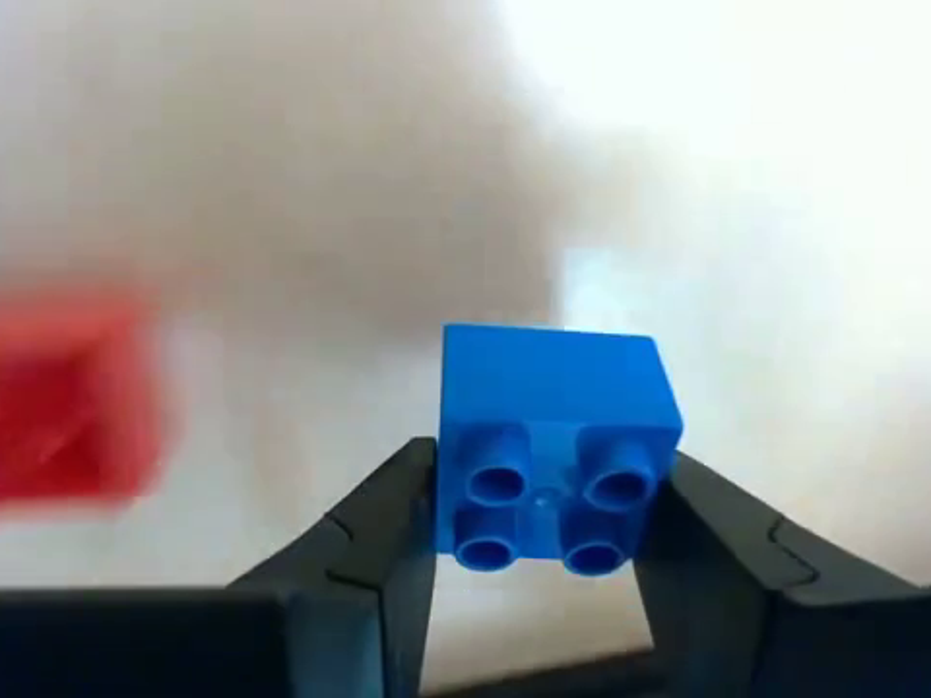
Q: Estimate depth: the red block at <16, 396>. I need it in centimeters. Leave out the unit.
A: 9.3
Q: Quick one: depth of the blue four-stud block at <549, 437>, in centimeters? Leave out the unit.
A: 8.2
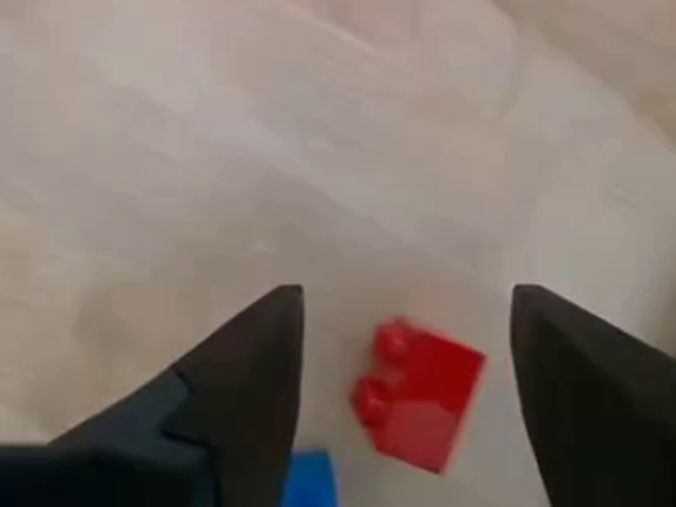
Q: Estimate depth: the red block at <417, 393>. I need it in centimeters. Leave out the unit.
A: 17.7
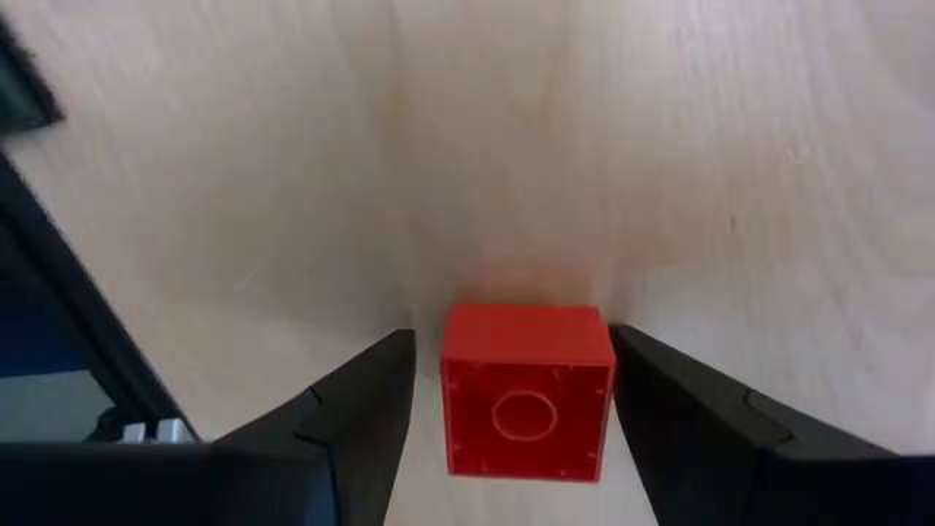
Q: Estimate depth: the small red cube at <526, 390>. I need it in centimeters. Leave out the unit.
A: 8.6
